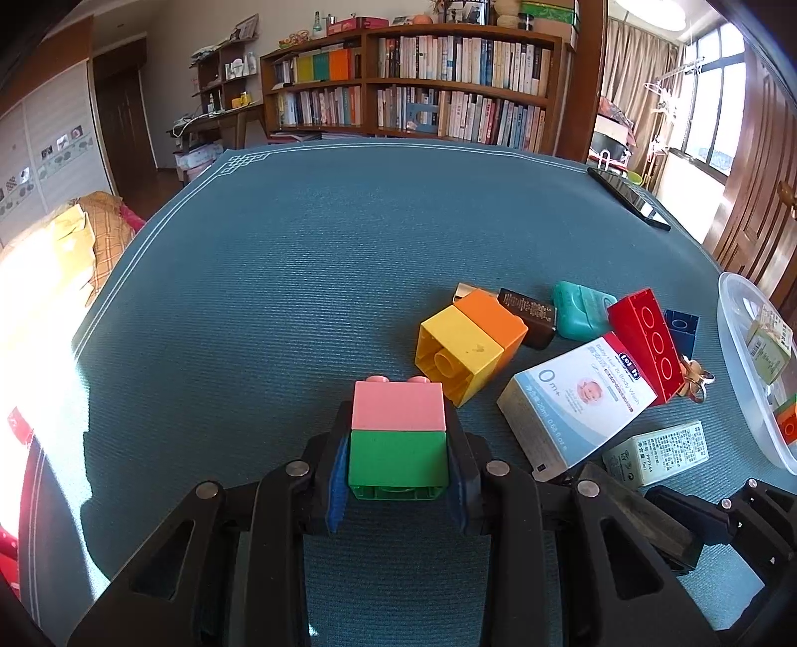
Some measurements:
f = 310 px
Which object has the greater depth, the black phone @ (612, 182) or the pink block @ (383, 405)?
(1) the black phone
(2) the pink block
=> 1
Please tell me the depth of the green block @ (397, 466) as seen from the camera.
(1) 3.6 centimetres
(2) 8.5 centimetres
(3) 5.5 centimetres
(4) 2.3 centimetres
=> 2
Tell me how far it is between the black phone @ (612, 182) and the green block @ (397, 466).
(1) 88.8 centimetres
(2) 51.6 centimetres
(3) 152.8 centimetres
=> 2
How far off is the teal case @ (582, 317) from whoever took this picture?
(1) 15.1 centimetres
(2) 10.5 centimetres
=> 1
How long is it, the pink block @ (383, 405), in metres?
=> 0.030 metres
